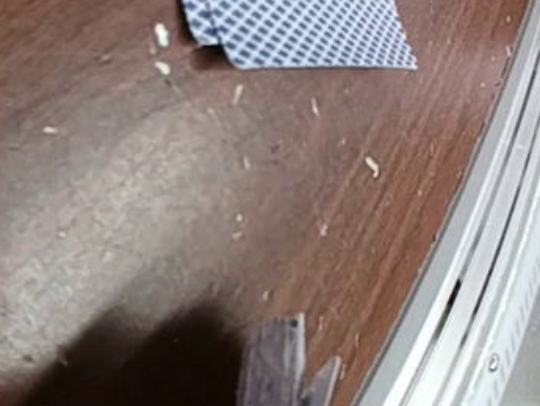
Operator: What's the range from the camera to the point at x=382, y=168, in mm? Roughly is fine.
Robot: 168
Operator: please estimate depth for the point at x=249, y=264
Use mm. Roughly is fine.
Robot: 124
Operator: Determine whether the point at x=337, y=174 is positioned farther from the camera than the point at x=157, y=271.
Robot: yes
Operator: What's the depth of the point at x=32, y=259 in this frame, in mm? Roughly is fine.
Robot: 83
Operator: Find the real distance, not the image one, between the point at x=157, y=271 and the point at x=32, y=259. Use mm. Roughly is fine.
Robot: 27
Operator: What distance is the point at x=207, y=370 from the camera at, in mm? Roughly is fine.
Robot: 114
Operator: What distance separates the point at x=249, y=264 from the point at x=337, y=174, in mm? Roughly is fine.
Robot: 41
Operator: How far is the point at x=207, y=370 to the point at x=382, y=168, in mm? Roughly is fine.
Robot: 89
